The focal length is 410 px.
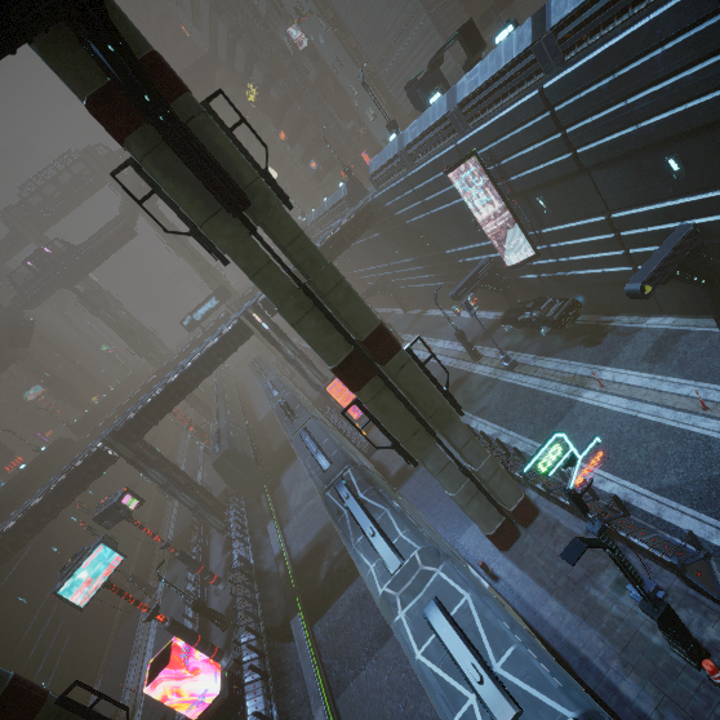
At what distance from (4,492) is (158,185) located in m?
42.1

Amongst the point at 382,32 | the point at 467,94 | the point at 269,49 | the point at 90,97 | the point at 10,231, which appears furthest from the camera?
the point at 10,231

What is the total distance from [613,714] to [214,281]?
6800cm

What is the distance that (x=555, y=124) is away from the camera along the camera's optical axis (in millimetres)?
16341

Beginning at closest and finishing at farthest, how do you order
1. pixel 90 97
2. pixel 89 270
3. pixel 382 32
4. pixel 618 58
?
pixel 90 97 → pixel 618 58 → pixel 382 32 → pixel 89 270

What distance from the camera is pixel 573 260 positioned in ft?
69.1

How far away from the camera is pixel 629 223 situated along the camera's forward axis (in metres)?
17.1

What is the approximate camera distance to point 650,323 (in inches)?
779

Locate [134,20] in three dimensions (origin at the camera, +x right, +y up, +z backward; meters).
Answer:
(-37.96, 57.38, -69.83)

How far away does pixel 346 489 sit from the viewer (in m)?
16.7

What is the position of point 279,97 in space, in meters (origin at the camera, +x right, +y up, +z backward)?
(-10.27, 33.54, -52.68)

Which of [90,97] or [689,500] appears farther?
[689,500]

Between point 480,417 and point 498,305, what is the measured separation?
1098 centimetres

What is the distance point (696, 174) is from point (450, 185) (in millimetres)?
12665

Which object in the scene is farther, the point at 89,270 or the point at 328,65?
the point at 89,270

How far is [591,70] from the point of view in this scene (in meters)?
13.9

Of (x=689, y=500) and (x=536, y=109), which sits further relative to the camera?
(x=536, y=109)

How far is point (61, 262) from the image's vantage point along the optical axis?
55.7 m

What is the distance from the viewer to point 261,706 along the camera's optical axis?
17852 millimetres

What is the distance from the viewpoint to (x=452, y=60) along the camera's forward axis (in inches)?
1232

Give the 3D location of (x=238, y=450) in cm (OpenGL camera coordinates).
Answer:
(-1080, -808, -3685)

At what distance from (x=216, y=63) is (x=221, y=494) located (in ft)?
191

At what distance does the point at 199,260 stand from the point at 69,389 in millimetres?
32916
